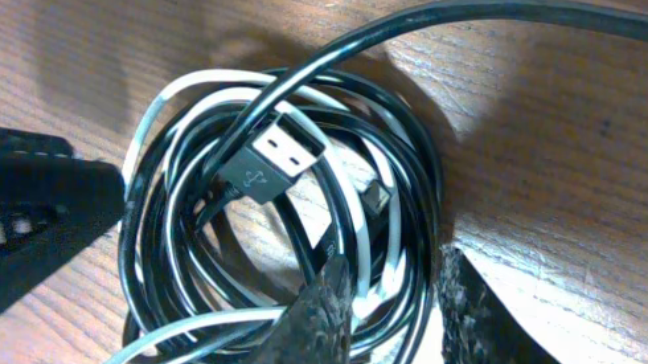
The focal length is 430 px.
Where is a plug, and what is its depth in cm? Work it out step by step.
Location: (263, 170)
Edges: (249, 139), (294, 181)
Span in the image = sqrt((294 - 249)^2 + (181 - 139)^2) = 62 px
Physical span: about 1.5 cm
Depth = focal length * physical span / span in the image = 430 * 1.5 / 62 = 10.4 cm
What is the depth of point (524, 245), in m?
0.109
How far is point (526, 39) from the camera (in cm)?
10.2
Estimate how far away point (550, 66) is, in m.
0.101
